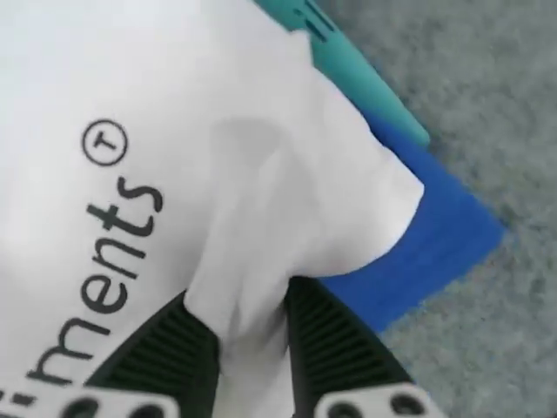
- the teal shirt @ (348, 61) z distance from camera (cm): 17.0
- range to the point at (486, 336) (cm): 20.0
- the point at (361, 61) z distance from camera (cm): 17.2
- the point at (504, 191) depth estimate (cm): 19.8
